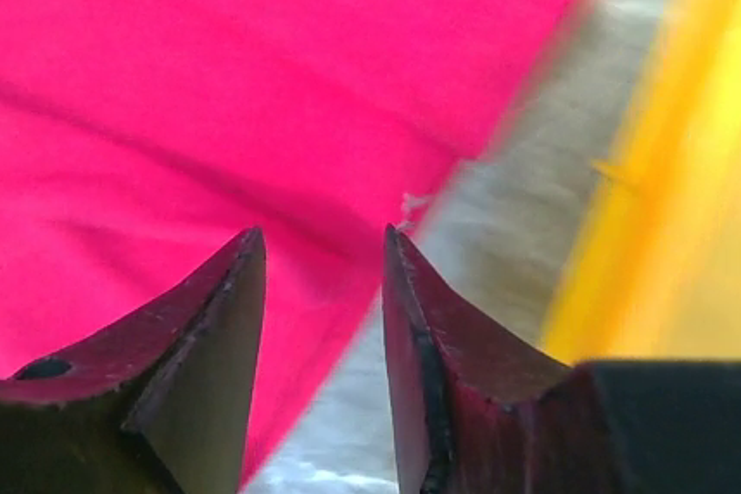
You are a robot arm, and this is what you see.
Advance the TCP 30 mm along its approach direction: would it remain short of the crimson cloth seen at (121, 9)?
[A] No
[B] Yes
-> B
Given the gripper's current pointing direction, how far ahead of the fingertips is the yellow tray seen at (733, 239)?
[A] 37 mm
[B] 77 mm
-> A
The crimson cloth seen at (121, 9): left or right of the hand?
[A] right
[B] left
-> B
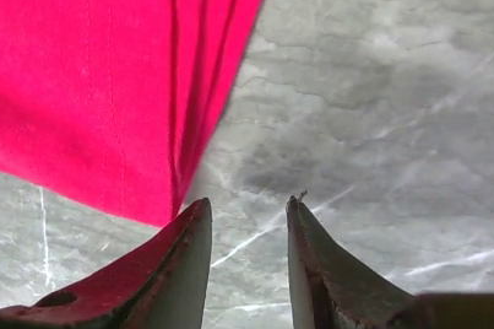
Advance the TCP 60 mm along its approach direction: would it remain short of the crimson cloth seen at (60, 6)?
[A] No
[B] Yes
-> A
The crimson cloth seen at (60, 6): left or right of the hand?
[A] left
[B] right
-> A
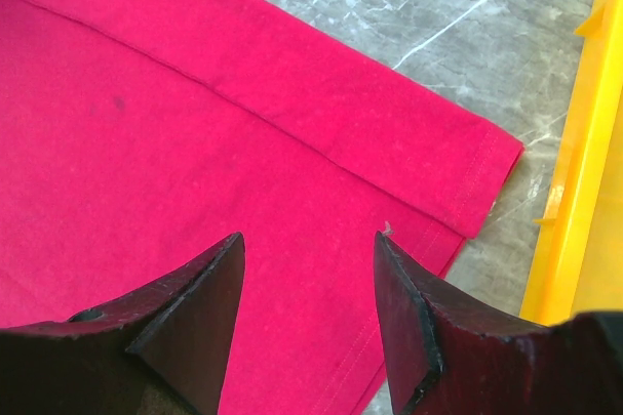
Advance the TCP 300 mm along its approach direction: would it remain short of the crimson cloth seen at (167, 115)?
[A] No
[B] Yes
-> A
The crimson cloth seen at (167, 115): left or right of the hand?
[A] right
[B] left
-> B
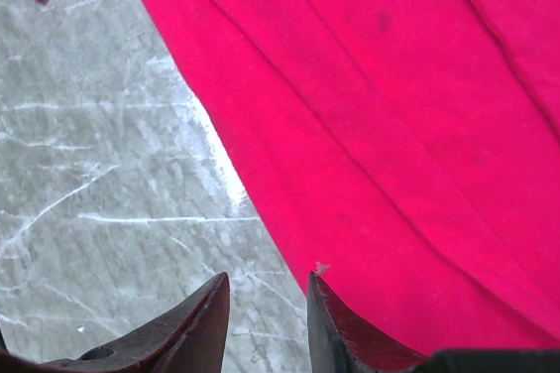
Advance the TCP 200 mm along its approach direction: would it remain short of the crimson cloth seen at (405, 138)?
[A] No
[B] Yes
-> A
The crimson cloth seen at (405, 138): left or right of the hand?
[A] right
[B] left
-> A
